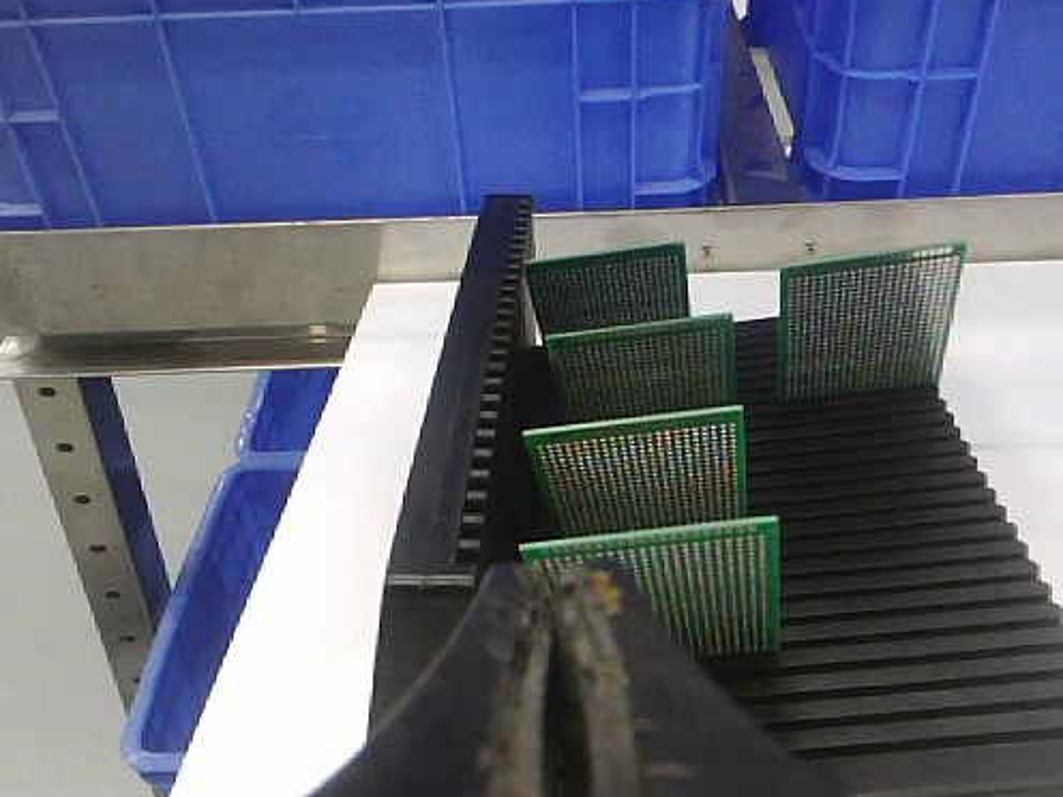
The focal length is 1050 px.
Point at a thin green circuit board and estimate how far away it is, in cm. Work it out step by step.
Pixel: (661, 365)
Edge pixels: (555, 380), (733, 358)
Size in the image = sqrt((733 - 555)**2 + (380 - 358)**2) = 179 px
Physical size ~ 6.0 cm
Distance = focal length * physical size / size in the image = 1050 * 6.0 / 179 = 35.2 cm
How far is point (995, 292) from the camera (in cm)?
54.7
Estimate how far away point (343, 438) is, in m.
0.459
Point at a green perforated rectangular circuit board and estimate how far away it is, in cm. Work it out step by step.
Pixel: (661, 470)
Edge pixels: (541, 484), (744, 460)
Size in the image = sqrt((744 - 541)**2 + (484 - 460)**2) = 204 px
Physical size ~ 5.8 cm
Distance = focal length * physical size / size in the image = 1050 * 5.8 / 204 = 29.9 cm
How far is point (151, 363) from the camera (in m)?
0.634
